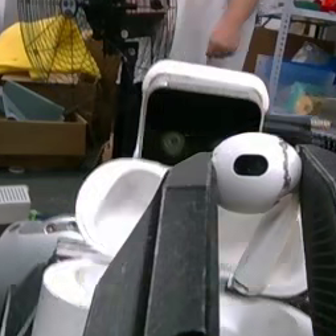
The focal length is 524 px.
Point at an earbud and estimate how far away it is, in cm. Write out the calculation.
Position in the image: (254, 172)
Endpoints: (256, 133), (256, 212)
Apparent size = 212 − 133 = 79 px
True size ≈ 1.6 cm
Distance = focal length × true size / apparent size = 524 × 1.6 / 79 = 10.6 cm
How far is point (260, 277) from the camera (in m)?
0.109
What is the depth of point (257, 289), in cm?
11.2
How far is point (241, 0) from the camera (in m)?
1.330
